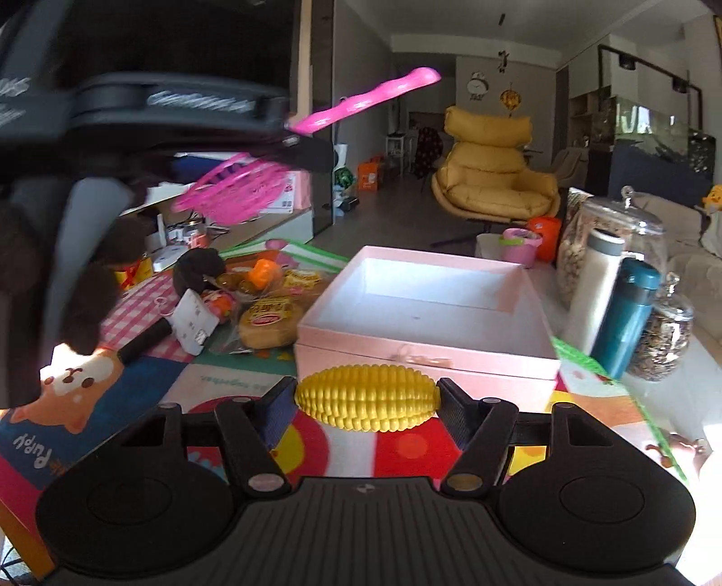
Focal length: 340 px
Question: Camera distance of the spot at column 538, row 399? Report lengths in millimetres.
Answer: 214

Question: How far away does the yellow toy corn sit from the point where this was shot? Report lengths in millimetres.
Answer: 114

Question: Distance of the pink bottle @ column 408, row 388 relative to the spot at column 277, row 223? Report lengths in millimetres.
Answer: Not in view

